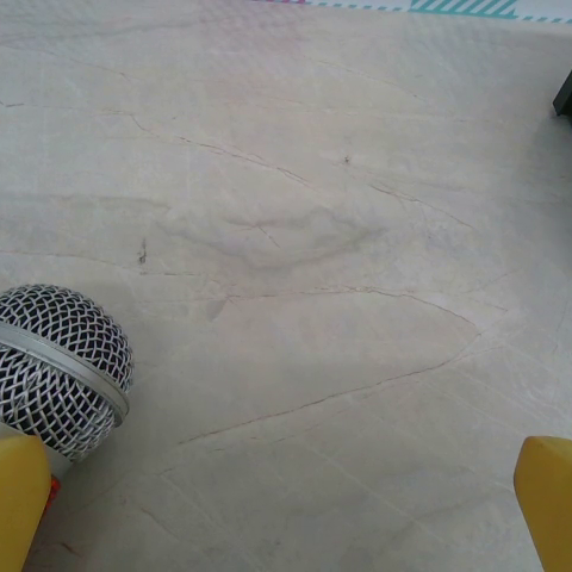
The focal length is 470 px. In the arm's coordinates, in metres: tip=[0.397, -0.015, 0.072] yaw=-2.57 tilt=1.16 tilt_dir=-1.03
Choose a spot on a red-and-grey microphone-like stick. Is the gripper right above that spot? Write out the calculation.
Red-and-grey microphone-like stick: pixel (30, 365)
Where the gripper would land: (267, 531)
Offset right in the image ~ -0.059 m
Offset up in the image ~ 0.025 m
Image right, in the arm's axes = (cos(yaw), sin(yaw)) = (cos(-2.57), sin(-2.57)) = (-0.841, -0.541)
Image up, in the arm's axes = (-sin(yaw), cos(yaw)) = (0.541, -0.841)
Move = offset right * image right + offset up * image up = -0.059 * (-0.841, -0.541) + 0.025 * (0.541, -0.841) = (0.063, 0.011) m
Target = tip + move = (0.397, -0.015) + (0.063, 0.011) = (0.460, -0.004) m
Length of the move = sqrt(0.063**2 + 0.011**2) = 0.064 m
Lined up (within 0.02 m)? 0.064 >= 0.02, so no
